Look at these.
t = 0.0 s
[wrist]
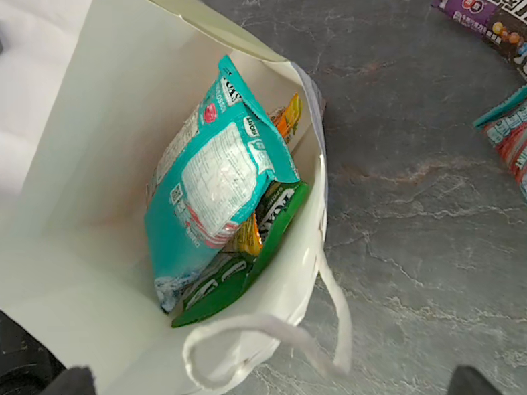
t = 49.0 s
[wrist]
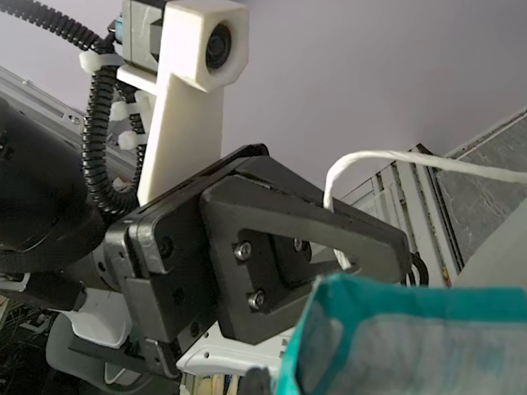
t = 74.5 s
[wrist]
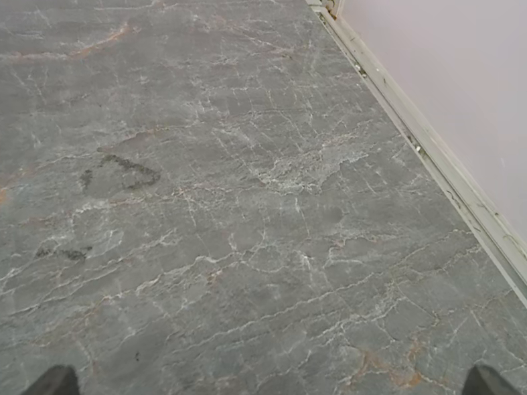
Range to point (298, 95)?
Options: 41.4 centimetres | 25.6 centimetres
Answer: 41.4 centimetres
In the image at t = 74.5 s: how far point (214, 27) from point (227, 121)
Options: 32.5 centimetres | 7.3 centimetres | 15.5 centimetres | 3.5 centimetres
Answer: 15.5 centimetres
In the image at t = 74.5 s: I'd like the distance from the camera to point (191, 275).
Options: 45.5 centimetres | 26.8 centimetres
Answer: 26.8 centimetres
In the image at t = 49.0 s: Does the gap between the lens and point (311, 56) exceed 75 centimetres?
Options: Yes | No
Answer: No
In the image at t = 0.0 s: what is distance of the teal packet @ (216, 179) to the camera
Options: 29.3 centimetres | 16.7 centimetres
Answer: 29.3 centimetres
